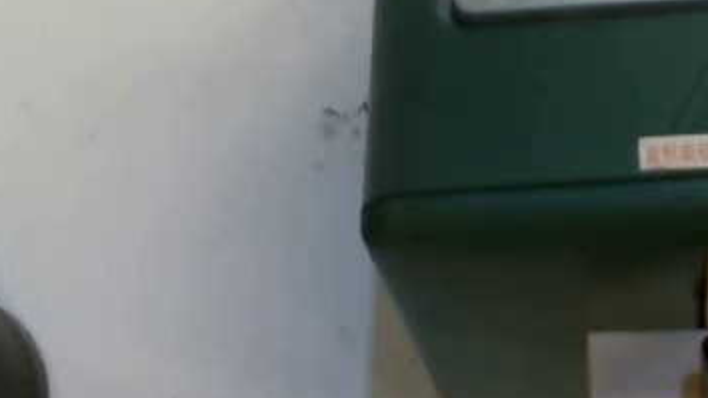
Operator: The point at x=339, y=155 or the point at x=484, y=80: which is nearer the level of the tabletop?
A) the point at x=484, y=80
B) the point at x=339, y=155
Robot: B
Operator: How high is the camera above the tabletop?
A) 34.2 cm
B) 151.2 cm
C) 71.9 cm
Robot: A
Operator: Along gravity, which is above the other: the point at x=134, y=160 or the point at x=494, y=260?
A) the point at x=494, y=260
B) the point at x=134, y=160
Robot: A
